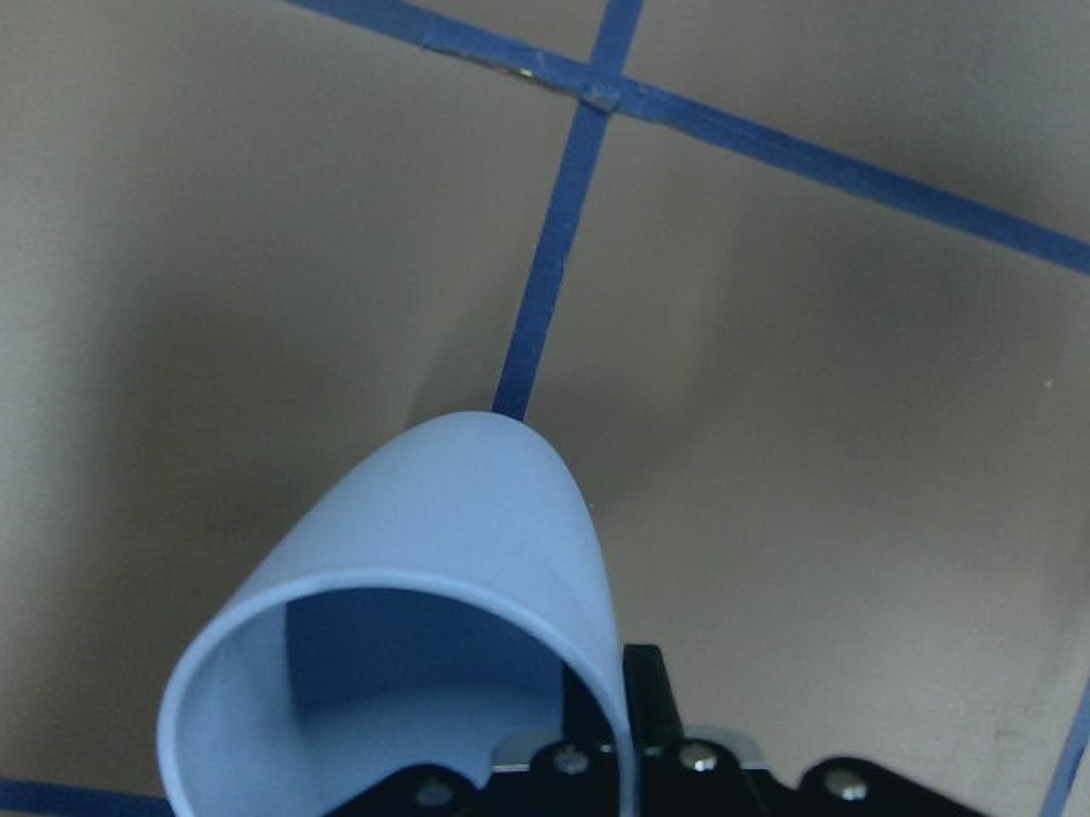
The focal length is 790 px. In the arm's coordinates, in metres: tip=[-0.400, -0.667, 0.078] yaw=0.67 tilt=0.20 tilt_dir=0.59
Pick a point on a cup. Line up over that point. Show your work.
Cup: pixel (428, 564)
Where the gripper would land: (538, 563)
Error right in the image ≈ -0.036 m
Error up in the image ≈ 0.040 m
Image right, in the arm's axes = (cos(yaw), sin(yaw)) = (cos(0.67), sin(0.67)) = (0.784, 0.621)
Image up, in the arm's axes = (-sin(yaw), cos(yaw)) = (-0.621, 0.784)
Move = error right · image right + error up · image up = -0.036 · (0.784, 0.621) + 0.040 · (-0.621, 0.784) = (-0.053, 0.009) m
New position = tip + move = (-0.400, -0.667) + (-0.053, 0.009) = (-0.453, -0.658) m
Length of the move = √((-0.053)² + 0.009²) = 0.054 m
Lined up to begin with (within 0.02 m)? 0.054 ≥ 0.02, so no
